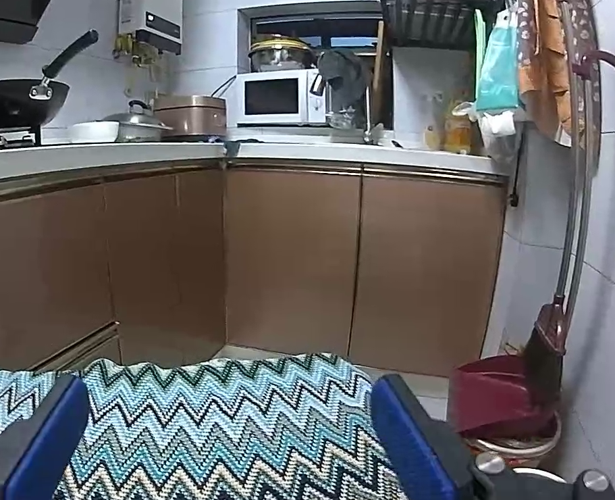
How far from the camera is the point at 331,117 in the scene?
65.61 inches

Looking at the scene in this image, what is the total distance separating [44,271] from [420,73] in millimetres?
1584

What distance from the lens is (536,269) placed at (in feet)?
3.241

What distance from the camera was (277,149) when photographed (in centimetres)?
126.6

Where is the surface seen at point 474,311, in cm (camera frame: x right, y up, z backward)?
(53.7, -18.6, -123.9)

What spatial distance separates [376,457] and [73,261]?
0.616 meters

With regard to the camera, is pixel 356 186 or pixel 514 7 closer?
pixel 514 7

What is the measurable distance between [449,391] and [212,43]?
5.715 ft

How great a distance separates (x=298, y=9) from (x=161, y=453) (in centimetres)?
192.1

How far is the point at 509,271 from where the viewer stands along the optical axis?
1.097m

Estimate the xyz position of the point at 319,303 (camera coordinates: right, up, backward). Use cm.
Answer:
(4.1, -17.4, -134.8)

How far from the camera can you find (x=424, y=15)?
4.002ft

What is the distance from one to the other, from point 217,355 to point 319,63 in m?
1.130

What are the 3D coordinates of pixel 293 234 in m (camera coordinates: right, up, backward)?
(-0.044, 0.050, -1.315)

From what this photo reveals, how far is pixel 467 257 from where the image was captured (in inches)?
47.54

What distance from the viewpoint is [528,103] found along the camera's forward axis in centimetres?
84.0

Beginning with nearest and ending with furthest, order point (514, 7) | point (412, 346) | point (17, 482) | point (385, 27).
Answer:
point (17, 482)
point (514, 7)
point (412, 346)
point (385, 27)

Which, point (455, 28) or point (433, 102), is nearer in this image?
point (455, 28)

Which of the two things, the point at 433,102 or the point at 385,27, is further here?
the point at 433,102

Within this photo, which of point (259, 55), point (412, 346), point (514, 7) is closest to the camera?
point (514, 7)

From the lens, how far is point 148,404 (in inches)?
18.95

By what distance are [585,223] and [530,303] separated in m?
0.380

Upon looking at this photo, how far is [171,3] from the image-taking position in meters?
1.547
